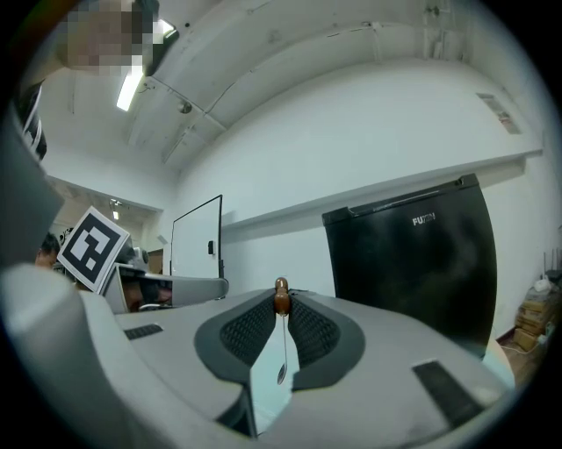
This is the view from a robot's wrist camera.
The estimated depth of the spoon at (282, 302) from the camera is 92 millimetres.
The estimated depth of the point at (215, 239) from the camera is 1016 millimetres.
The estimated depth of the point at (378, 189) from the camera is 732 millimetres.
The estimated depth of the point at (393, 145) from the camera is 626 millimetres.
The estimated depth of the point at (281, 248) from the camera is 1054 millimetres.
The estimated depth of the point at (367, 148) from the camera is 713 millimetres.
